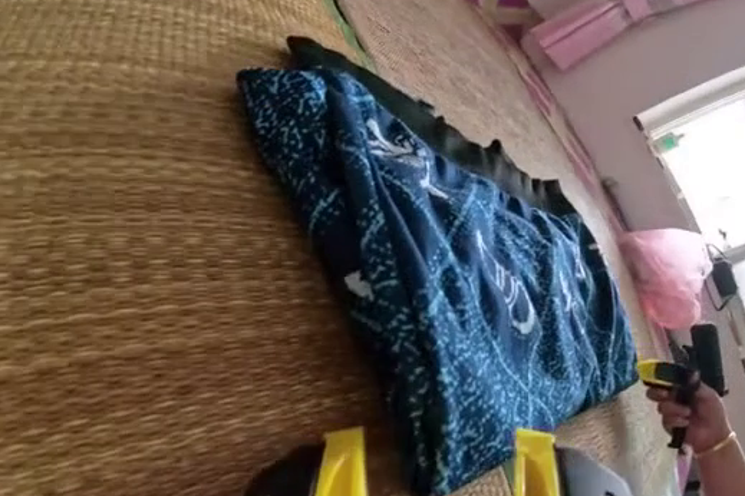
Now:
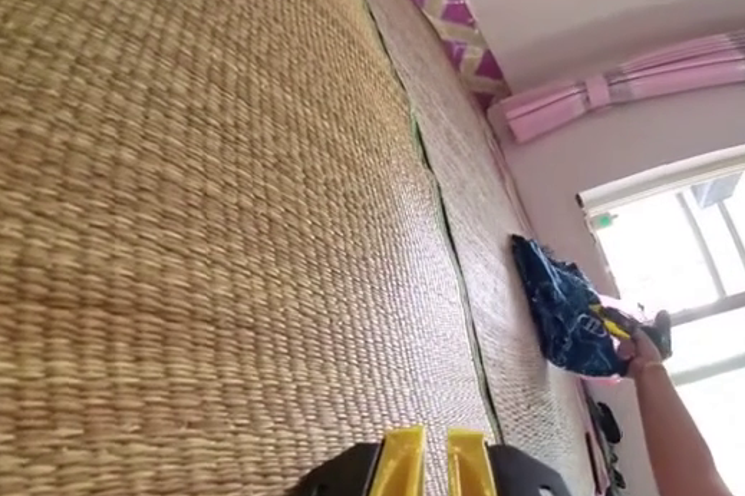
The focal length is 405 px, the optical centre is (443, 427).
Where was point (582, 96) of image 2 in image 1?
[619, 11]
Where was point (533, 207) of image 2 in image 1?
[588, 136]
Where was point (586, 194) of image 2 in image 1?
[644, 115]
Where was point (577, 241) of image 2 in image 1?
[641, 169]
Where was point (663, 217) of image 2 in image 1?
[735, 130]
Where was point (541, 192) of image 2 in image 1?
[595, 120]
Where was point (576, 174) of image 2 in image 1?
[629, 95]
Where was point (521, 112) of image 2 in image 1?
[557, 38]
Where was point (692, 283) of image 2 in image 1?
out of view
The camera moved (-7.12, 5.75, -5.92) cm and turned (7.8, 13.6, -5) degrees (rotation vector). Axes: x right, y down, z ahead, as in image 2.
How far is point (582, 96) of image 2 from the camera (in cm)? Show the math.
Match in image 1: (619, 11)
Lens distortion: too large to triangulate
Depth by eye ≈ 143.3 cm
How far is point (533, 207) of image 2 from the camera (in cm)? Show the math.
Match in image 1: (588, 136)
Lens distortion: too large to triangulate
Depth by eye ≈ 170.0 cm
